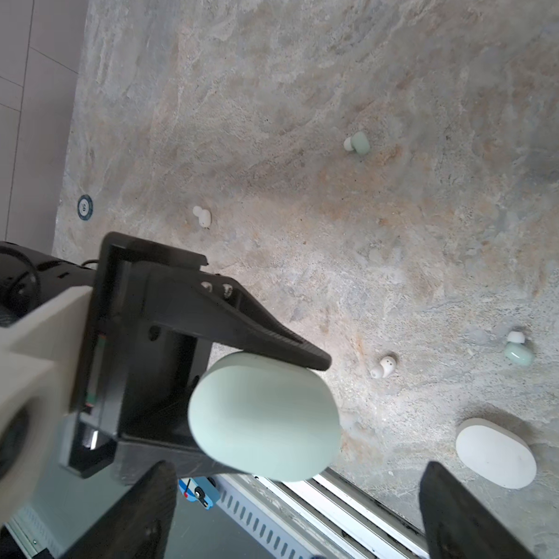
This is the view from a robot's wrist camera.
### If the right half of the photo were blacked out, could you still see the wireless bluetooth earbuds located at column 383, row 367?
no

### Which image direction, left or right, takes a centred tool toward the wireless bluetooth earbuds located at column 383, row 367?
right

